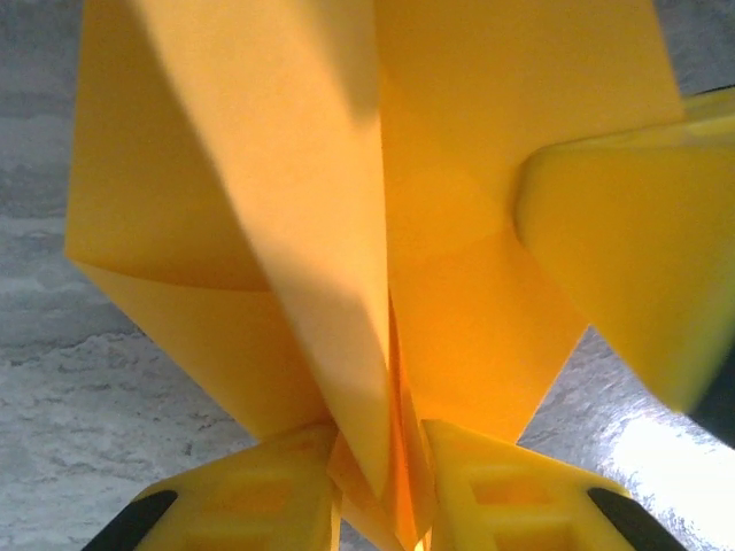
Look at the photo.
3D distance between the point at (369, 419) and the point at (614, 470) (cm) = 11.7
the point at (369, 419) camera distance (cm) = 7.8
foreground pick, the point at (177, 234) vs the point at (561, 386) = point at (177, 234)
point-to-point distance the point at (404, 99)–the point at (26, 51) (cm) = 5.7
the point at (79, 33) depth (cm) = 6.4
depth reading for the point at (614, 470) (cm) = 15.1
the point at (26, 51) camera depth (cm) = 6.3
